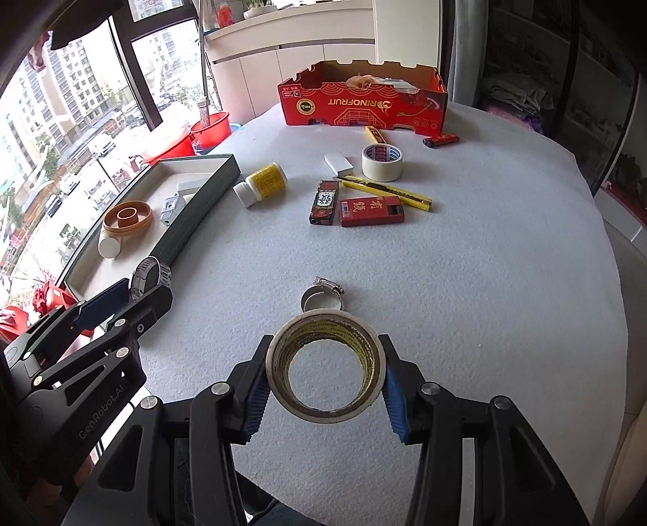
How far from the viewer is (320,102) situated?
1.170 feet

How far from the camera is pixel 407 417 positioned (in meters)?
0.065

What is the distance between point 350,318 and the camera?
10.3cm

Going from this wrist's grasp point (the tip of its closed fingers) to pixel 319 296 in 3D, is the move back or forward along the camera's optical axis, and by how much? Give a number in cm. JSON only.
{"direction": "forward", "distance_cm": 9.1}

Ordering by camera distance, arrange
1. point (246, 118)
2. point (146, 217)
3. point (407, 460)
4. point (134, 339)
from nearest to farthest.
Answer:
point (134, 339) → point (407, 460) → point (146, 217) → point (246, 118)

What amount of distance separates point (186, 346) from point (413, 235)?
9.98 inches

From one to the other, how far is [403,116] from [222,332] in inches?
16.14

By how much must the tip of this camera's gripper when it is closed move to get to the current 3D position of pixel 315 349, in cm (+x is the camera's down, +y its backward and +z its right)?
(2.3, -6.7, -1.0)

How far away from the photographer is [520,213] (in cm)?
25.0

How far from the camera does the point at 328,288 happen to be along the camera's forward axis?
211 mm

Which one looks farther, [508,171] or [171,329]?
[508,171]

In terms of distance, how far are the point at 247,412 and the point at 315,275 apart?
0.171 m

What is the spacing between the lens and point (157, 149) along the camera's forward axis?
0.985m

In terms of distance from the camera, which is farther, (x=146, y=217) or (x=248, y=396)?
(x=146, y=217)

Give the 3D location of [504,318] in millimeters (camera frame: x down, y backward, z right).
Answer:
(39, -187, 166)

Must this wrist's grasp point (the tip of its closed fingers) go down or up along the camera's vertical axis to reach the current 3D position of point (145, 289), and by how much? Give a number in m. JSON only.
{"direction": "up", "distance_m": 0.027}

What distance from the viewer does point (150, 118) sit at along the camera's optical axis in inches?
40.81

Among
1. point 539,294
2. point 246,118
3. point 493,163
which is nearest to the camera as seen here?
point 539,294

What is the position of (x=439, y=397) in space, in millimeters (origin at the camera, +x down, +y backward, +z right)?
(39, -68, 36)

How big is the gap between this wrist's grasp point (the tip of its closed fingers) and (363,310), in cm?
8.6

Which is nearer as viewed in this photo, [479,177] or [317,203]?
[317,203]

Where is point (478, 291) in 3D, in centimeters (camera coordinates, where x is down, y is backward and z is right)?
(1.5, -20.5, 14.4)

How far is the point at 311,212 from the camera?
0.262 m

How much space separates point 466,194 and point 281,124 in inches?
14.45

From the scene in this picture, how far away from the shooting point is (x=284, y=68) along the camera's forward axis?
0.998m

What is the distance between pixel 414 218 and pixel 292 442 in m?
0.246

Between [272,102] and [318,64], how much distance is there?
102.3 cm
